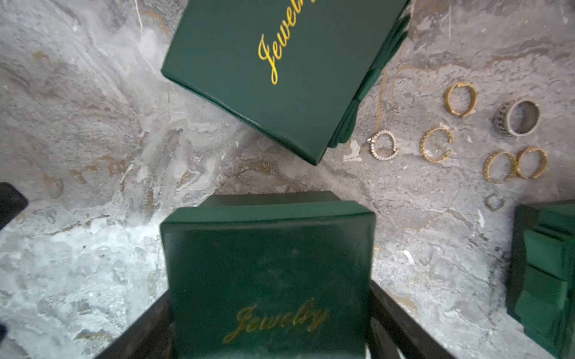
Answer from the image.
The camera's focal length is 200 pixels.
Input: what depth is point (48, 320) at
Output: Looks like 149 millimetres.
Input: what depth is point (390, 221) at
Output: Looks like 141 millimetres.
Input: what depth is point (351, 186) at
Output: Looks like 137 millimetres.
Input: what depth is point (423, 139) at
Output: Looks like 131 millimetres.
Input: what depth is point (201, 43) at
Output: Looks like 90 millimetres.
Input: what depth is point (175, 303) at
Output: Looks like 77 millimetres.
